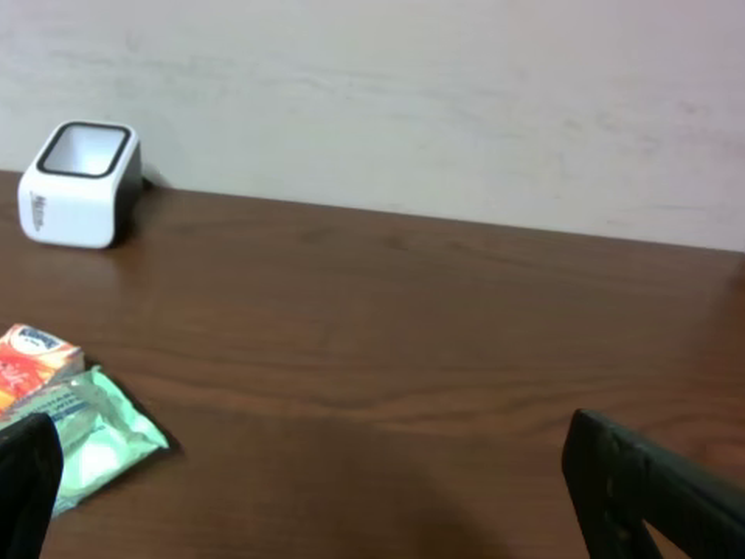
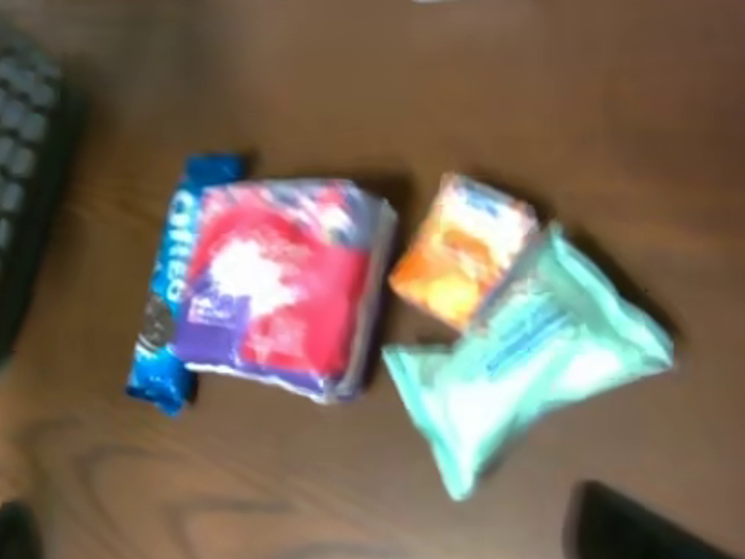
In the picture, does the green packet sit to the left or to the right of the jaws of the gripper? right
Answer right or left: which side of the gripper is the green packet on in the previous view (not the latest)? left
